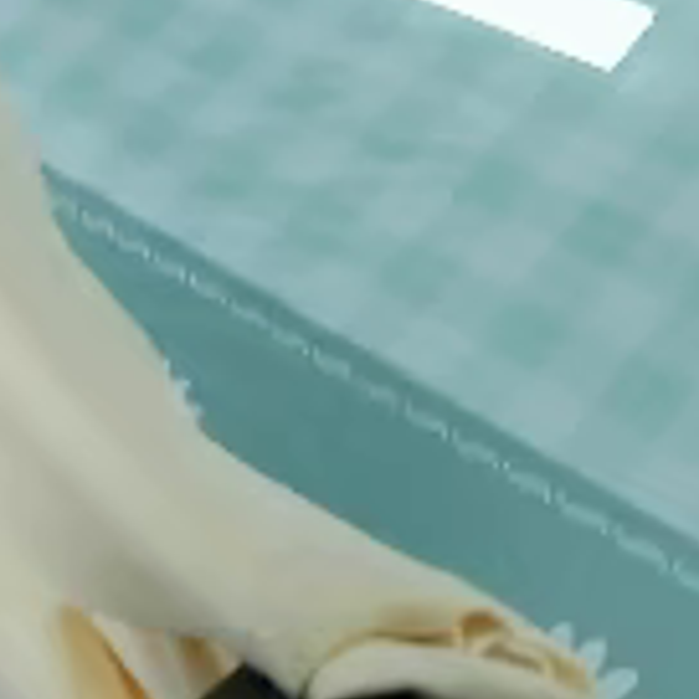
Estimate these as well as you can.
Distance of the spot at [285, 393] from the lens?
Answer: 0.680 m
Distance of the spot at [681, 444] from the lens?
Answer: 0.624 m
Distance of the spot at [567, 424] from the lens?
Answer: 0.641 m
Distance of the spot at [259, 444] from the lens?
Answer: 0.669 m
